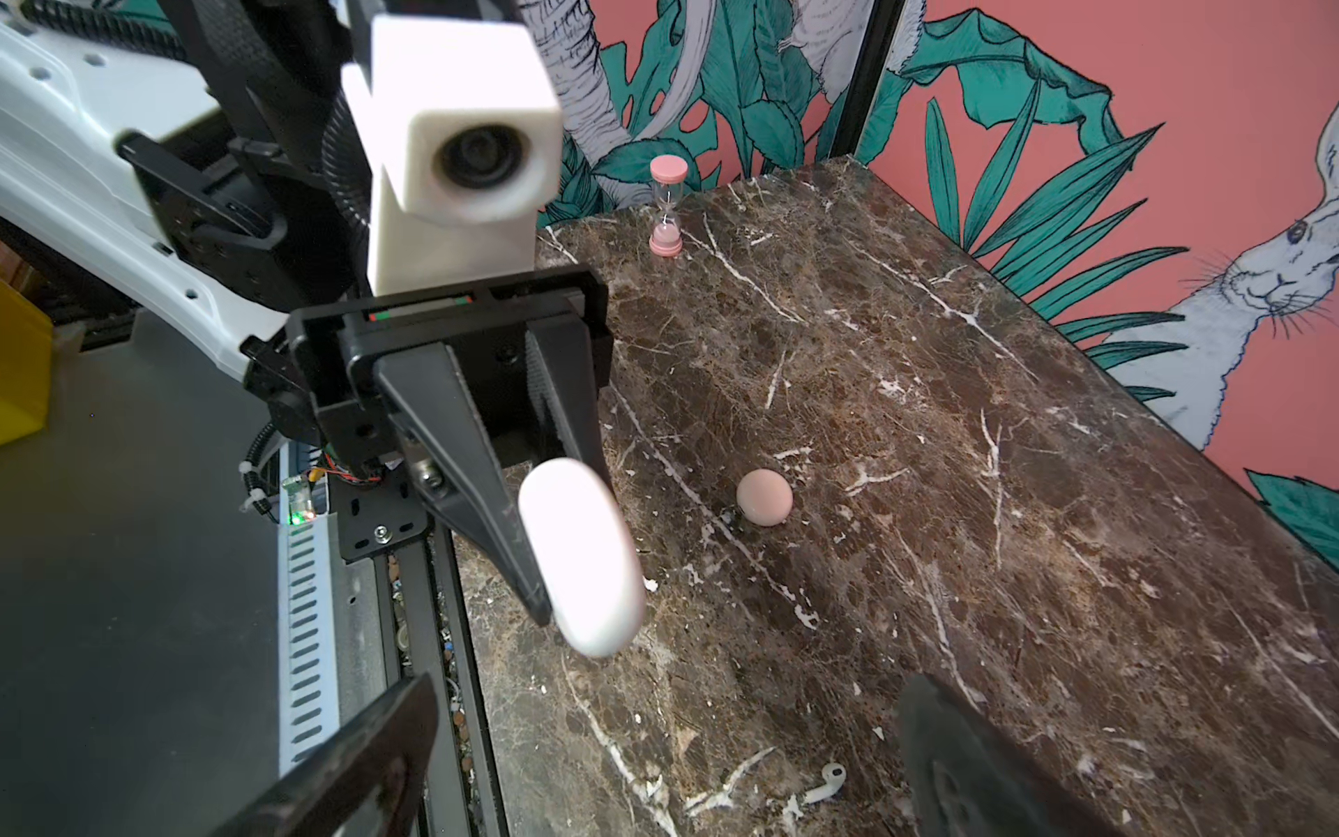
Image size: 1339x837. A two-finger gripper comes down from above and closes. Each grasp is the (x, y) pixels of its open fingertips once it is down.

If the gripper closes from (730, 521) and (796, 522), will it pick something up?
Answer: No

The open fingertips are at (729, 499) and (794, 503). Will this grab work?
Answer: Yes

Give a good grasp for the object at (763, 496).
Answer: [[727, 483], [799, 520]]

